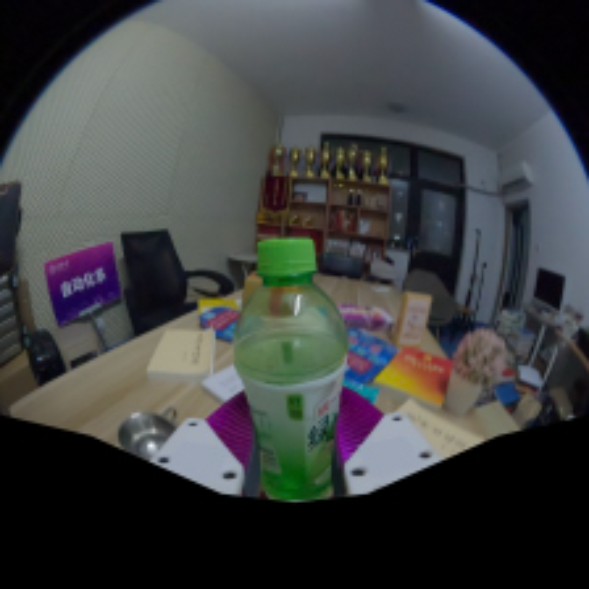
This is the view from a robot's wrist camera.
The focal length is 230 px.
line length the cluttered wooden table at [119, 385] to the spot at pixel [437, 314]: 2.6 meters.
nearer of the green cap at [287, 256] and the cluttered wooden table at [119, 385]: The green cap.
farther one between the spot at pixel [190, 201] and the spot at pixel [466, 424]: The spot at pixel [190, 201].
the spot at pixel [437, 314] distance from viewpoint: 2.2 meters.
